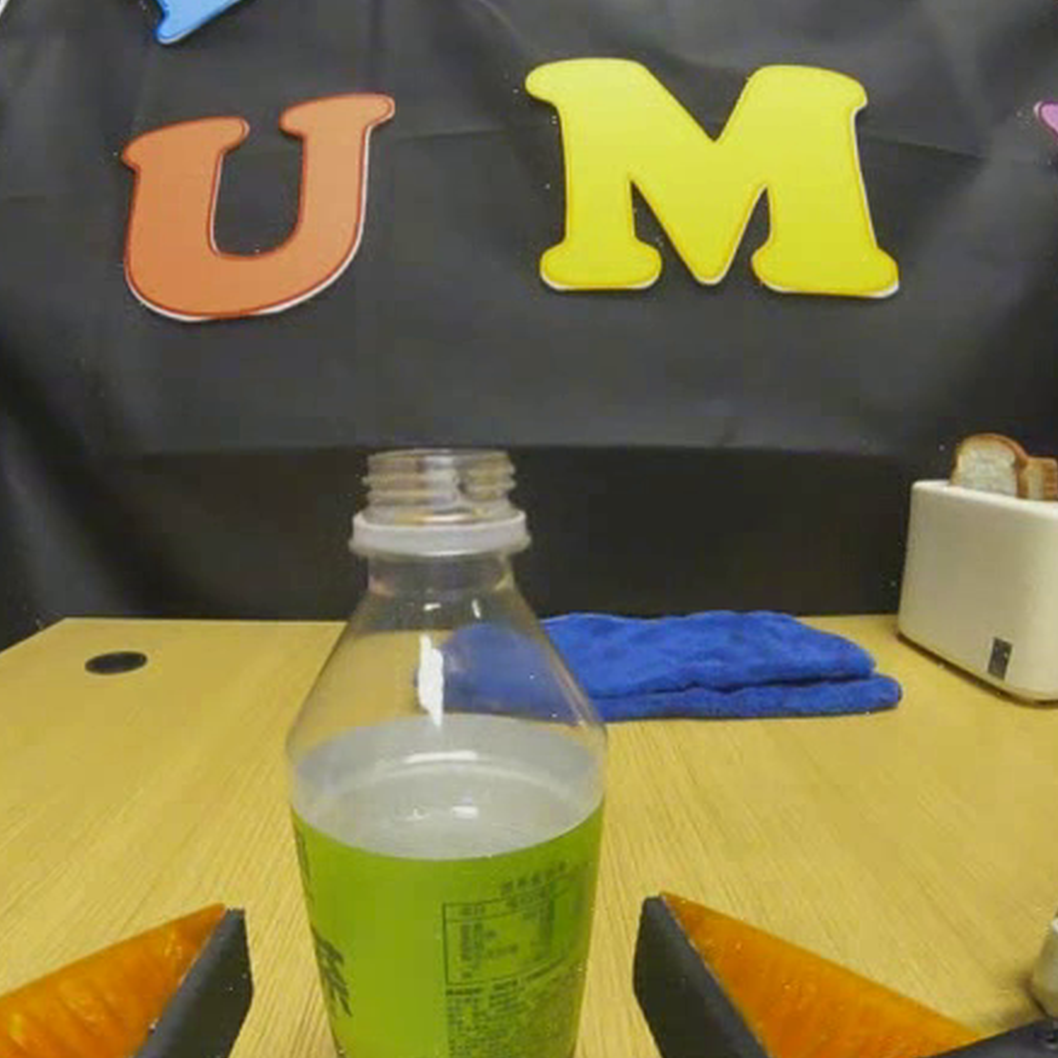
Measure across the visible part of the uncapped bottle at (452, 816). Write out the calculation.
Actual size: about 5.3 cm
Opposite edges: (297, 829), (604, 805)
Size in the image = sqrt((604 - 297)^2 + (829 - 805)^2) = 308 px
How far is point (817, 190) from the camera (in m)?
0.54
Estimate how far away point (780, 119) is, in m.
0.52
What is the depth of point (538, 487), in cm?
63.6
